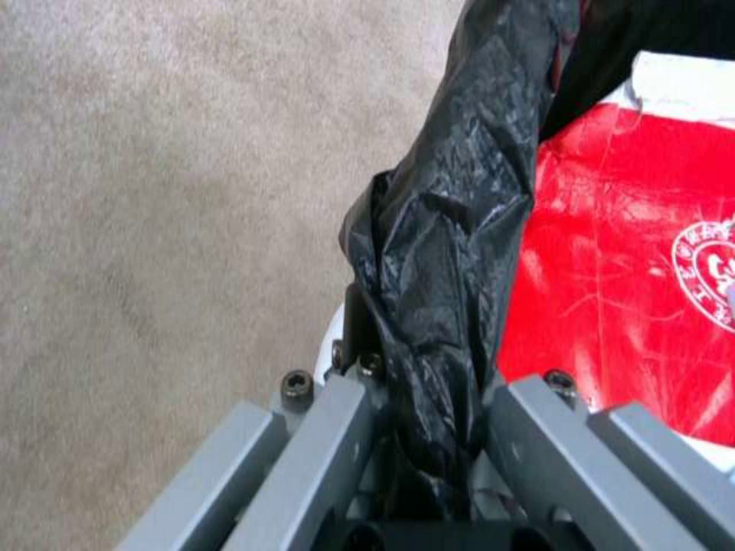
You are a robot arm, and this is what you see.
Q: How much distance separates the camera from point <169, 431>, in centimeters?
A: 39.6 centimeters.
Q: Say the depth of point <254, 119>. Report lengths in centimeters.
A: 53.9 centimeters.
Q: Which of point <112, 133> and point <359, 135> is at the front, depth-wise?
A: Point <112, 133>.
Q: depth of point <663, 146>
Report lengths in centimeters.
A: 12.9 centimeters.
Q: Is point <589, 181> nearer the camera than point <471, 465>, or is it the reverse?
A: Point <471, 465>.
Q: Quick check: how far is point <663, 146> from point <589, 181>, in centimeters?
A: 2.3 centimeters.
